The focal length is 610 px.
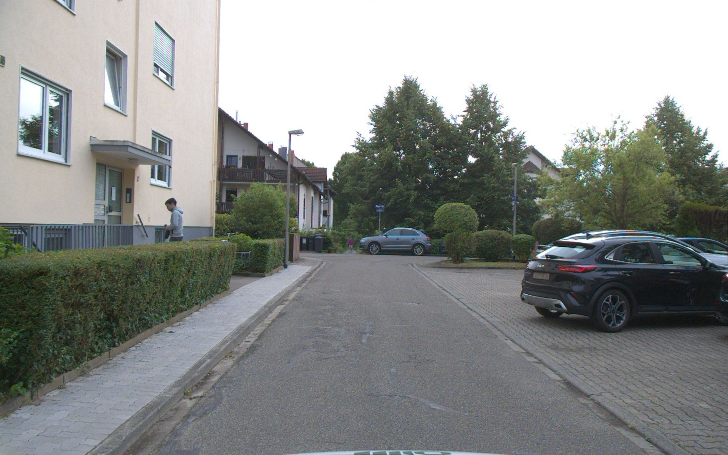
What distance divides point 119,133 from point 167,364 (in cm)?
915

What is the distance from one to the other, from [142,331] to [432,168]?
3474 centimetres

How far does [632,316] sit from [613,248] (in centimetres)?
108

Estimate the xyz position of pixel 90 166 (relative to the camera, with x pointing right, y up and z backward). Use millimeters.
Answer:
(-5720, 1126, -12532)

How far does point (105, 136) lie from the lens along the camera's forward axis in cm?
1341

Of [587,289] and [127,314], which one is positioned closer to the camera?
[127,314]

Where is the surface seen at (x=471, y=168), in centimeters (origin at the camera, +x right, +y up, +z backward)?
(679, 353, -4115)

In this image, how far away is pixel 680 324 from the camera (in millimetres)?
10620

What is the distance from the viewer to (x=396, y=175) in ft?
133

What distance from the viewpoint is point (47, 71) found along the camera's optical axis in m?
10.7

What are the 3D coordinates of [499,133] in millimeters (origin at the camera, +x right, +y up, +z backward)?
(8984, 5921, -42272)

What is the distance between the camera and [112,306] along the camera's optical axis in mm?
6289

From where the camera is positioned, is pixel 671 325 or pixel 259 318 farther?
pixel 671 325

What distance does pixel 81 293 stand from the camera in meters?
5.35

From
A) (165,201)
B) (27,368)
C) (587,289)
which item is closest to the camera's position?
(27,368)

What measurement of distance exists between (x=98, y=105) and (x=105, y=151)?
3.77 ft

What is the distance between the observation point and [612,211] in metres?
26.4

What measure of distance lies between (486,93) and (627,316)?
112 feet

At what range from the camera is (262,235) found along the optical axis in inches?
828

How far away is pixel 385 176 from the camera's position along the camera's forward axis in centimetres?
3951

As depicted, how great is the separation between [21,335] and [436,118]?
123ft

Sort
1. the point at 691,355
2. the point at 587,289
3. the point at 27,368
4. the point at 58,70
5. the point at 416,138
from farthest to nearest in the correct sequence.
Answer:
the point at 416,138 > the point at 58,70 > the point at 587,289 > the point at 691,355 > the point at 27,368

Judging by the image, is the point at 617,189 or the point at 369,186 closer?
the point at 617,189
